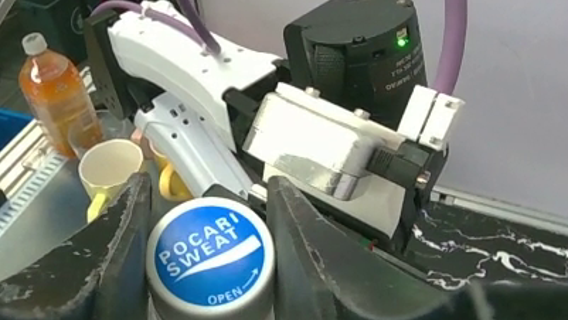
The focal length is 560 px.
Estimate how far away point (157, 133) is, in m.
0.551
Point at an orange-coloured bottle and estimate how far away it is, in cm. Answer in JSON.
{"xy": [53, 87], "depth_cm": 79.6}
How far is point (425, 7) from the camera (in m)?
0.634
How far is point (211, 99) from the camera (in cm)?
39.4
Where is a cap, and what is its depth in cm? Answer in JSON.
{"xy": [210, 252], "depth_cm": 12.0}
